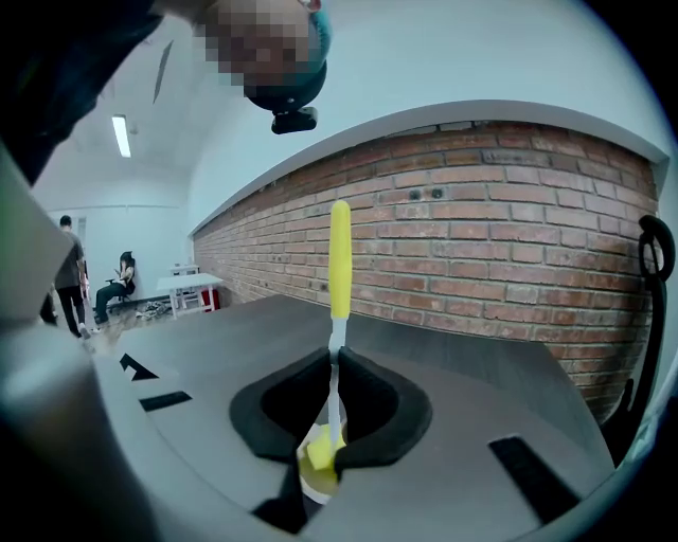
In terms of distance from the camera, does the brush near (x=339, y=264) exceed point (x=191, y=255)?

no

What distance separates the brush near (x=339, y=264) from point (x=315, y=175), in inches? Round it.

around 29 in

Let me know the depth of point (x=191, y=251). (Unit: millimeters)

around 2593 mm

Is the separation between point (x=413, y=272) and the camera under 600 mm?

yes

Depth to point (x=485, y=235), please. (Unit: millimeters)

around 363 mm

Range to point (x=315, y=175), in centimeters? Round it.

around 69 cm

